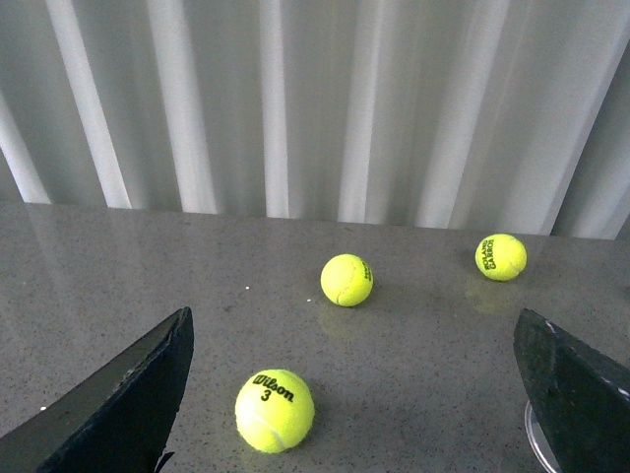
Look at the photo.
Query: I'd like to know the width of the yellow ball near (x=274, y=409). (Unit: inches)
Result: 2.7 in
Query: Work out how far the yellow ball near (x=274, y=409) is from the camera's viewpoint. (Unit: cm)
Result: 32.3 cm
